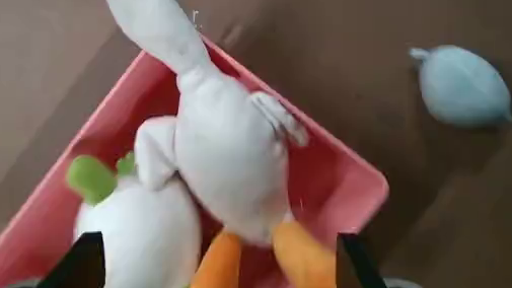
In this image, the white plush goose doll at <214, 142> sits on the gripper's left.
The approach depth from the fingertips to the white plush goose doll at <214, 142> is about 6.6 in.
